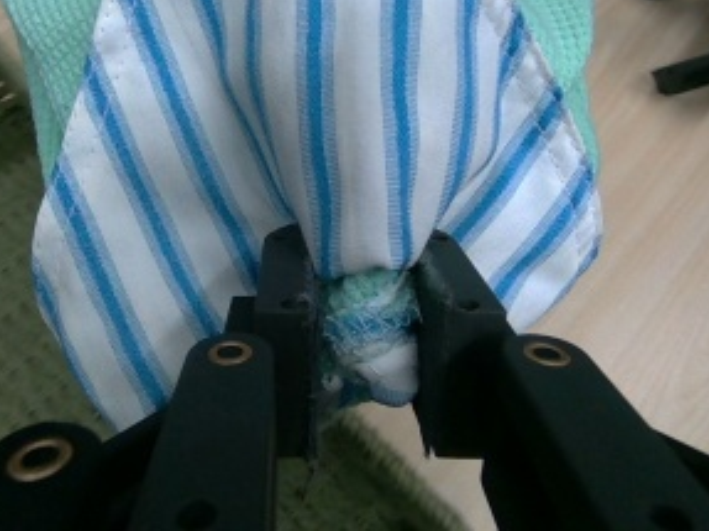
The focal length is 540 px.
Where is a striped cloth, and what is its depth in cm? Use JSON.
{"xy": [322, 92], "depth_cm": 8.4}
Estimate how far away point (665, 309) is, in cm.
30.9
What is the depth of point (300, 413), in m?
0.080
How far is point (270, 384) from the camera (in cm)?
6.5
